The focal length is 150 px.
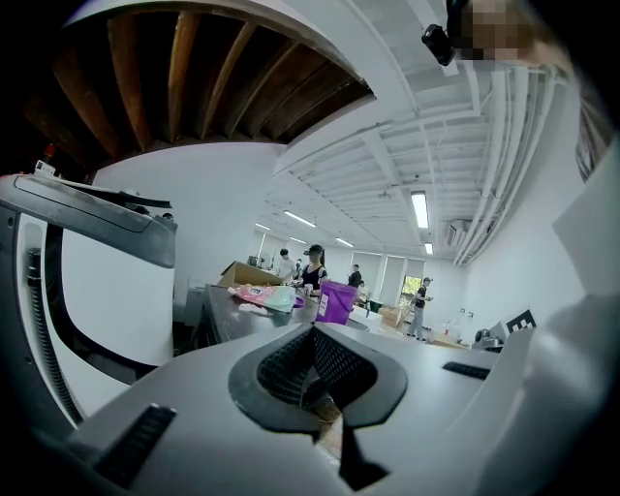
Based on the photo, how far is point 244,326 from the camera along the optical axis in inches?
14.02

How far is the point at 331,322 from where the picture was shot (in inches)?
21.32

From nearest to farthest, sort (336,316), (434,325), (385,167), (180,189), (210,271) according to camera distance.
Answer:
(336,316)
(180,189)
(210,271)
(385,167)
(434,325)

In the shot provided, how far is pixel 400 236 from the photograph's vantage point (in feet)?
12.69

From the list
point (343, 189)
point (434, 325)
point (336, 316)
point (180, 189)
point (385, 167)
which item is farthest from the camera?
point (434, 325)

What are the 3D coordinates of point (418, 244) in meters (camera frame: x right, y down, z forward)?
(3.168, -0.175, 3.669)

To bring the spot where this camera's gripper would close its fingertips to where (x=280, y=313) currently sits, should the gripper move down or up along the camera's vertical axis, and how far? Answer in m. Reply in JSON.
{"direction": "down", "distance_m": 0.193}

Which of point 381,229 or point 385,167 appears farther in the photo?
point 381,229

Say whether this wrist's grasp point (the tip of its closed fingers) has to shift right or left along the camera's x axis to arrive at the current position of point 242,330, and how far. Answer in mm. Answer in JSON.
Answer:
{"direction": "left", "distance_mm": 181}

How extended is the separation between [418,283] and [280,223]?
15.670 ft

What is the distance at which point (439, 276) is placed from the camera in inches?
143.05

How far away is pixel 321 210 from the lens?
12.388ft

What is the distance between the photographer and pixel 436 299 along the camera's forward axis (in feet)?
11.58

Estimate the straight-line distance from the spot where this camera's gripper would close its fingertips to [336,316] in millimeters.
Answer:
488

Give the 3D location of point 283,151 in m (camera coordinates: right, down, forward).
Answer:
(-0.350, -1.327, 1.725)

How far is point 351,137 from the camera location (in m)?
1.21

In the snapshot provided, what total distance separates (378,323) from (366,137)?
3340 mm

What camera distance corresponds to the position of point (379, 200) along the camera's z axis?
8.476 feet

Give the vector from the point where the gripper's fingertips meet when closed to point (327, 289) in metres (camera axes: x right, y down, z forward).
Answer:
(0.065, 0.099, 0.455)

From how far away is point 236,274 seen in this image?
1.07 meters

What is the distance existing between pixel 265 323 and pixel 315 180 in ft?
8.80

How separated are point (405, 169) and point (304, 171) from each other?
5.295ft

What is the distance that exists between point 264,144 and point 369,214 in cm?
265.6

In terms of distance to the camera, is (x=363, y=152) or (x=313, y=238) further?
(x=313, y=238)

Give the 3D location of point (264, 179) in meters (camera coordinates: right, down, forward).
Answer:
(-0.550, -0.877, 1.662)

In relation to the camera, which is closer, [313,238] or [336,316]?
[336,316]

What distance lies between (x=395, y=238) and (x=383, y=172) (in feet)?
9.49
